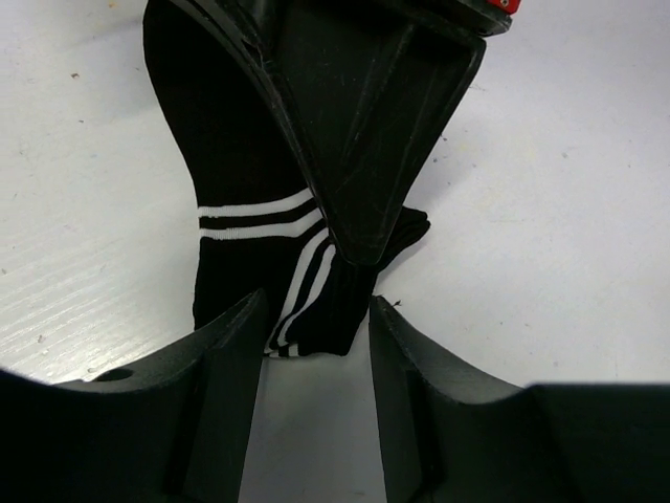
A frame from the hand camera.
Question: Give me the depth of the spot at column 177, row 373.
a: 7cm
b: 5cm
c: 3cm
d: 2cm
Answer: a

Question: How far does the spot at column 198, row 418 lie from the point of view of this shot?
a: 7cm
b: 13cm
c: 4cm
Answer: a

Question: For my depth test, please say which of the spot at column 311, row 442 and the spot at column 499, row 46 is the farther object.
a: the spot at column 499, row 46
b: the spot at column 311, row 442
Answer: a

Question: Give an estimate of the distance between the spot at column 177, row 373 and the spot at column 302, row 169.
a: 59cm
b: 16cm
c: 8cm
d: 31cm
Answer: c

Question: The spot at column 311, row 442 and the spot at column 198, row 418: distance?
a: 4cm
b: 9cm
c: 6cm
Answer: b

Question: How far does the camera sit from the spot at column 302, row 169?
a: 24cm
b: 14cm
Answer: b

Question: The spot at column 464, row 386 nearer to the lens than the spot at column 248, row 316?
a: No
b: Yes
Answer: b

